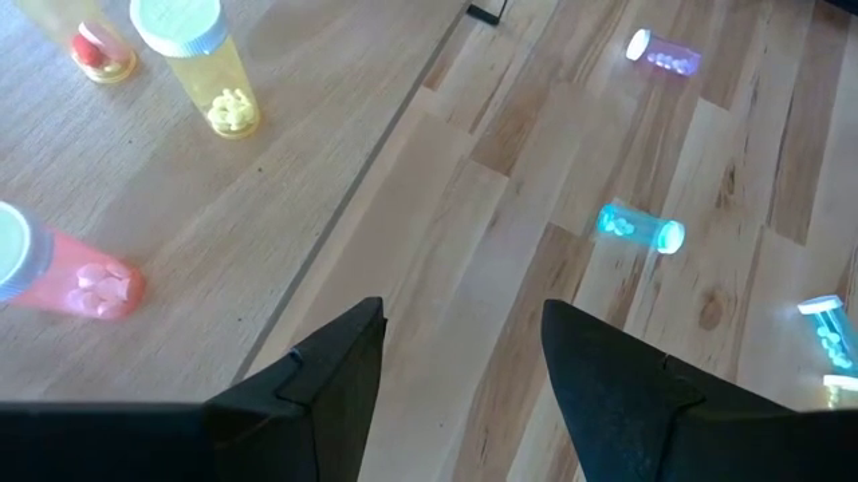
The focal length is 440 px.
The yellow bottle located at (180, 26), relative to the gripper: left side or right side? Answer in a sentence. Horizontally, the yellow bottle located at (180, 26) is offset from the gripper to the left.
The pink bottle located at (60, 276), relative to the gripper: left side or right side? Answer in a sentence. Horizontally, the pink bottle located at (60, 276) is offset from the gripper to the left.
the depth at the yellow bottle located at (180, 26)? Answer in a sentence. Along the camera's viewing axis, the yellow bottle located at (180, 26) is 13 centimetres out.
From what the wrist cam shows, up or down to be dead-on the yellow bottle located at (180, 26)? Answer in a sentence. Per the wrist feed, pointing the jaws at the yellow bottle located at (180, 26) needs a move up.
